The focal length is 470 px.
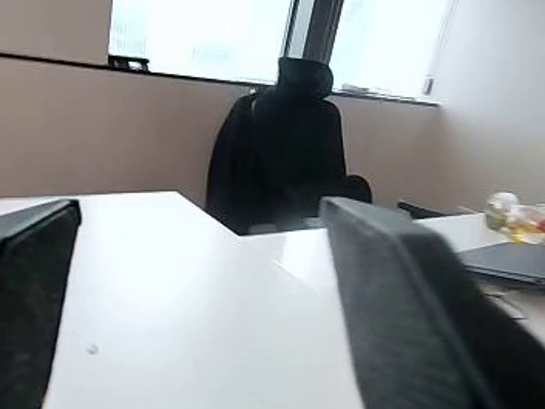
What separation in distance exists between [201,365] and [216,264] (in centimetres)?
25.4

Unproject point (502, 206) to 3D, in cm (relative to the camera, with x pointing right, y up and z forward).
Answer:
(60.9, -0.2, 134.7)

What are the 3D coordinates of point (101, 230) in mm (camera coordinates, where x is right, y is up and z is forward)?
(-304, -47, 803)

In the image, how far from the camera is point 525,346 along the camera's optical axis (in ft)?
0.206

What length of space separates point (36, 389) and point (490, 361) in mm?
70

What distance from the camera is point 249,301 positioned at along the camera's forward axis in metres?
0.685

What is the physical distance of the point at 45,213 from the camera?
85 mm

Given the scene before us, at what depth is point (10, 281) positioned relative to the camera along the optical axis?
6.9 cm

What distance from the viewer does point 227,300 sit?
2.221ft

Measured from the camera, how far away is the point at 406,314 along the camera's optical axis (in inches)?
2.83

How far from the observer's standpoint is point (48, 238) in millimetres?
83

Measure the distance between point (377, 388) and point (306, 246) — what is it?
847 millimetres

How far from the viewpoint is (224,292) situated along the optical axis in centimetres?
69.4

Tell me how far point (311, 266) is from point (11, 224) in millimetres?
782

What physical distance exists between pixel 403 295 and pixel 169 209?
3.033ft

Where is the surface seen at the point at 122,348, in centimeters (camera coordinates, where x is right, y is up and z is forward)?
(-17.2, -16.5, 52.9)

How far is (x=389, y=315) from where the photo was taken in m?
0.077
